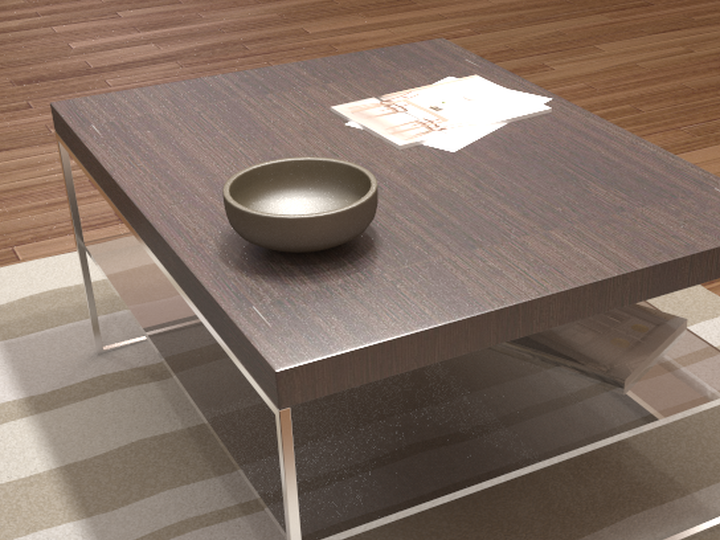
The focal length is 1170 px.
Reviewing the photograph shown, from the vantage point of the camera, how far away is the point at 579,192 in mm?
1844

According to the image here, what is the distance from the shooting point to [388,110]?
2.19 m

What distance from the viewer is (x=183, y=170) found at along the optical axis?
198cm

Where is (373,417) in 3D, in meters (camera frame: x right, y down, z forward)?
(0.02, 0.23, 1.82)

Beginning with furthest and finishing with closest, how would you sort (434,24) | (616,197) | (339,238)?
(434,24), (616,197), (339,238)

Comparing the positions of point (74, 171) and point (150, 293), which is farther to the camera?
point (74, 171)

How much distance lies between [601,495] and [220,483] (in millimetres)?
684

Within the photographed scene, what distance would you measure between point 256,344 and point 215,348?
22.8 inches

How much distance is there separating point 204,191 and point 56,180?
1660mm

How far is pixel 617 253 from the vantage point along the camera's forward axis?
1649mm

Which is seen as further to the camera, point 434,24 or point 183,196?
point 434,24

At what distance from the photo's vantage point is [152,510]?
80.9 inches

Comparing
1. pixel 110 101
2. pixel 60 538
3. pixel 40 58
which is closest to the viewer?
pixel 60 538

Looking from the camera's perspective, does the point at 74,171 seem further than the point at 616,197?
Yes

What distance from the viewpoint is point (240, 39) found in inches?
183

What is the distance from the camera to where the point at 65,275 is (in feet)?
9.43

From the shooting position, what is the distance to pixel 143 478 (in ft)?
7.04

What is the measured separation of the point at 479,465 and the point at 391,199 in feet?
1.44

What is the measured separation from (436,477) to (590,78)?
2715 millimetres

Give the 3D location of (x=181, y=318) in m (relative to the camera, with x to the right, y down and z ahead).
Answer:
(-0.32, 0.09, 2.12)

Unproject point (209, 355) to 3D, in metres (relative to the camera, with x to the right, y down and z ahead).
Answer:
(-0.25, 0.15, 2.01)

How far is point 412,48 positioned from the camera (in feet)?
8.38

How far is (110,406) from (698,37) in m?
3.04
